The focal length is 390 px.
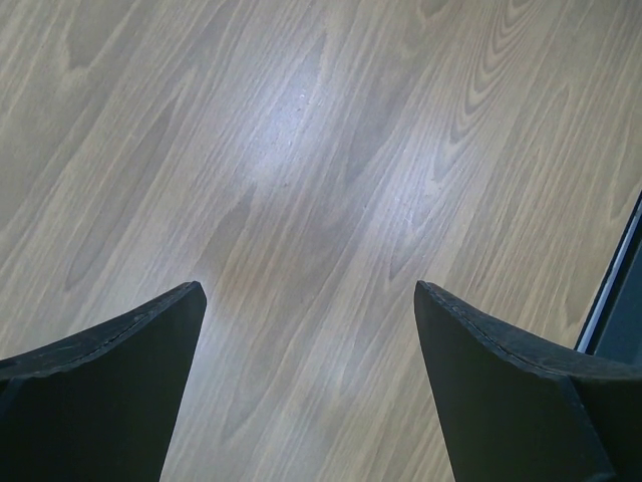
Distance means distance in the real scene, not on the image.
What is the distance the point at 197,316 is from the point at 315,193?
0.18 m

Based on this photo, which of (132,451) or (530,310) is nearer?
(132,451)

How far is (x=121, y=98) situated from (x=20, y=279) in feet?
0.47

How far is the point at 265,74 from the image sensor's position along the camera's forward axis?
0.30 meters

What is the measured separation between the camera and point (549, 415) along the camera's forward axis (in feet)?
0.20

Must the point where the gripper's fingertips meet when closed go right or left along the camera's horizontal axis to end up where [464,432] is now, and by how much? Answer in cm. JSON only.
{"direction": "right", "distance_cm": 4.2}

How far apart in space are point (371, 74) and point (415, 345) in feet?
0.73

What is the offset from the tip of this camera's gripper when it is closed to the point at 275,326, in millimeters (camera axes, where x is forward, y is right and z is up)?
(151, -31, -45)

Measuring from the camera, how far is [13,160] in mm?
268

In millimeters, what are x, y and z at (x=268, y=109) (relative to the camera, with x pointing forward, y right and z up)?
(300, -43, 105)

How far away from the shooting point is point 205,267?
0.29 m

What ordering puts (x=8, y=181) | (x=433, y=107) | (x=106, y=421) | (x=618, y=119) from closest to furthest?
(x=106, y=421), (x=8, y=181), (x=433, y=107), (x=618, y=119)

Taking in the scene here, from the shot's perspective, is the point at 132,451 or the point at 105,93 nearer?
the point at 132,451

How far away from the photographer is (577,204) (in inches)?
13.79

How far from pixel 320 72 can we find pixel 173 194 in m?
0.15

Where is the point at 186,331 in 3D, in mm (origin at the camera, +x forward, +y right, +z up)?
(133, -47, -29)

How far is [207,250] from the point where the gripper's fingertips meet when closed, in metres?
0.16

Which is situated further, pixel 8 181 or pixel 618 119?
pixel 618 119

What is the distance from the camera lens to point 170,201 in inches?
11.29

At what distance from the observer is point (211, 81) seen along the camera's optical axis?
29.3 cm

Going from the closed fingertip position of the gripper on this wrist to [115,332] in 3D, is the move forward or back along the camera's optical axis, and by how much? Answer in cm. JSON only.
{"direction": "back", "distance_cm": 5.5}

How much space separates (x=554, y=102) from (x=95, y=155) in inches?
14.97

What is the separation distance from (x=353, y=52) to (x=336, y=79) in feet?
0.09

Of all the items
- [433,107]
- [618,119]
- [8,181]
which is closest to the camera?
[8,181]

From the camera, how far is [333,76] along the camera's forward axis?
310 millimetres

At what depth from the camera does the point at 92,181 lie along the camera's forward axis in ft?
0.91

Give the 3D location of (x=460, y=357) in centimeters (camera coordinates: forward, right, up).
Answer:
(10.1, 3.6, -2.9)
